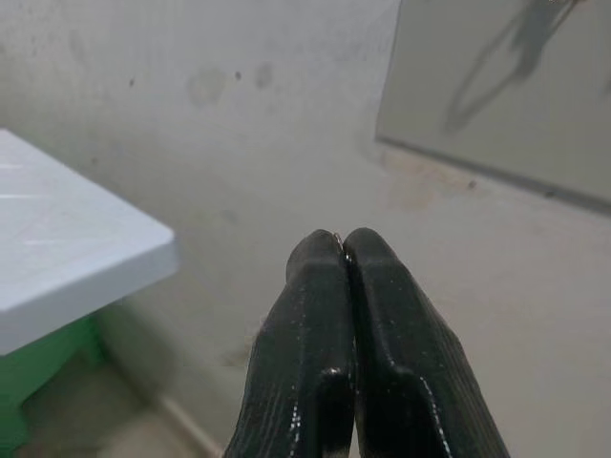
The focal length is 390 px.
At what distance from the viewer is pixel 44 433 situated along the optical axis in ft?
2.963

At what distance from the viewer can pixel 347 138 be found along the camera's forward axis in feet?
1.227

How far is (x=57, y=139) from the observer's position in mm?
855

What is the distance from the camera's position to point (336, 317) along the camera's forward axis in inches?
2.55

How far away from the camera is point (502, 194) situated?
301 mm

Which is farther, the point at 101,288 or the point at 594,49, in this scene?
the point at 101,288

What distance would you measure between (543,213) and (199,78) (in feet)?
1.299

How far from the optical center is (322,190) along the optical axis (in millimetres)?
417

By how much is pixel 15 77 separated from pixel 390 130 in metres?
0.932

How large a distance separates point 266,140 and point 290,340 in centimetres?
39.9

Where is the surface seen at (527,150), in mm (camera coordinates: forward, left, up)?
(280, -161, 54)

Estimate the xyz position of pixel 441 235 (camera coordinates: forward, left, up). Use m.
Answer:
(0.346, -0.122, -0.009)

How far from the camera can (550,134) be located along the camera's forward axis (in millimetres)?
268

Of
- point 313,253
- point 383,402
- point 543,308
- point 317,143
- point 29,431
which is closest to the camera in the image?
point 383,402

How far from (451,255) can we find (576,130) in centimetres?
13.6

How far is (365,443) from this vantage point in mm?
65

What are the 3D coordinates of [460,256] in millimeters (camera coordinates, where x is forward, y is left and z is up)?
(342, -137, -27)

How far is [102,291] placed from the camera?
35.7 cm

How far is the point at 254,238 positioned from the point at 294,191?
10.7cm

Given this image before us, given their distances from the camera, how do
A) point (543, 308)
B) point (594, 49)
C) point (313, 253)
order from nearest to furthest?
point (313, 253) → point (594, 49) → point (543, 308)

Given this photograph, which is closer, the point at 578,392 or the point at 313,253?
the point at 313,253

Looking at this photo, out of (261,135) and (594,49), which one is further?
(261,135)

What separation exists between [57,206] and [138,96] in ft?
0.653
